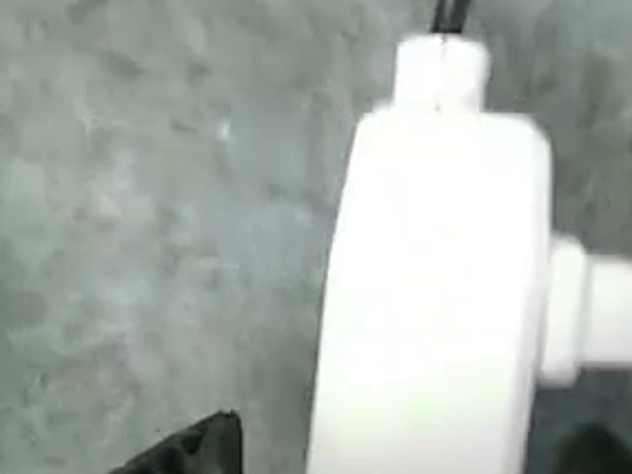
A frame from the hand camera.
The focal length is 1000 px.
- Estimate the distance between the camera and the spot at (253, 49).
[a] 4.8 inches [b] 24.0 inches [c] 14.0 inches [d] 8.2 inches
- [a]
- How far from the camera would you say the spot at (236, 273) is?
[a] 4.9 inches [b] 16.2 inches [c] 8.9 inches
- [a]
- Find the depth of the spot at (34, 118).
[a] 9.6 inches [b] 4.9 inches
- [b]
